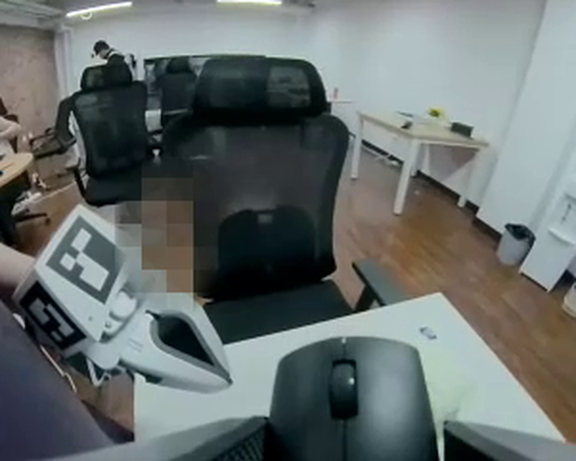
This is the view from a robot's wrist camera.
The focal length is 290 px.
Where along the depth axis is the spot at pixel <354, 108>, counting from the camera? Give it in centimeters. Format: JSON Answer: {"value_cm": 448.2}
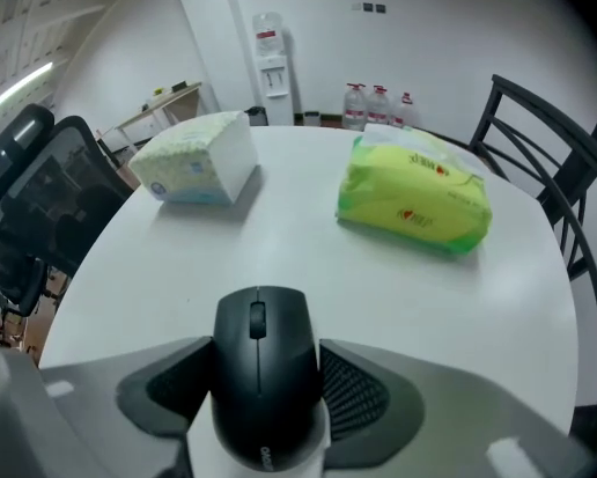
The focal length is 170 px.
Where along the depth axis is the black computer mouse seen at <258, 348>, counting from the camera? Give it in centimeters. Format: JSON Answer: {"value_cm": 8.6}
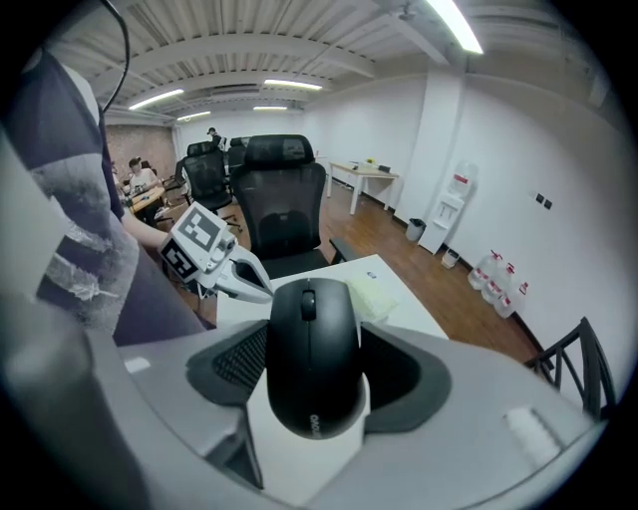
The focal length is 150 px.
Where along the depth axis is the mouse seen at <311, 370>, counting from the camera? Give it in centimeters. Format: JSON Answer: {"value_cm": 8.1}
